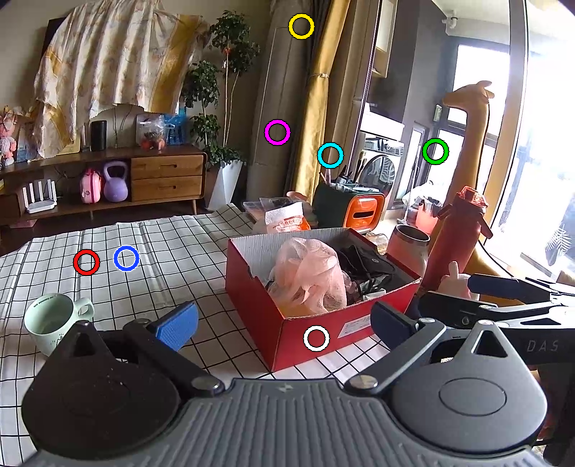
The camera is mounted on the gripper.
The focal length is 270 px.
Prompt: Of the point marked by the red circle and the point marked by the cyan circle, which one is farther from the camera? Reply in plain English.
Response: Of the point marked by the cyan circle and the point marked by the red circle, the one farther from the camera is the point marked by the cyan circle.

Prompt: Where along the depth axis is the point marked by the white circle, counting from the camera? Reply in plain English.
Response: The z-distance from the camera to the point marked by the white circle is 1.1 feet.

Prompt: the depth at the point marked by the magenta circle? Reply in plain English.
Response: Relative to the camera, the point marked by the magenta circle sits at a depth of 6.0 feet.

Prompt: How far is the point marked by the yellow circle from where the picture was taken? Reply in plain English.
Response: The camera is separated from the point marked by the yellow circle by 4.8 feet.

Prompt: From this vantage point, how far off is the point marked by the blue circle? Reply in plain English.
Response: The camera is separated from the point marked by the blue circle by 1.7 feet.

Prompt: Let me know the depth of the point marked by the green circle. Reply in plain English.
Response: In camera coordinates, the point marked by the green circle has a depth of 8.7 feet.

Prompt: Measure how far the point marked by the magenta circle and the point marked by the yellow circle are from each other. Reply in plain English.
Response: The distance of the point marked by the magenta circle from the point marked by the yellow circle is about 2.8 feet.

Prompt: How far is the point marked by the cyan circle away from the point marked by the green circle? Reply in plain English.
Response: The point marked by the cyan circle and the point marked by the green circle sit about 5.5 feet from each other.

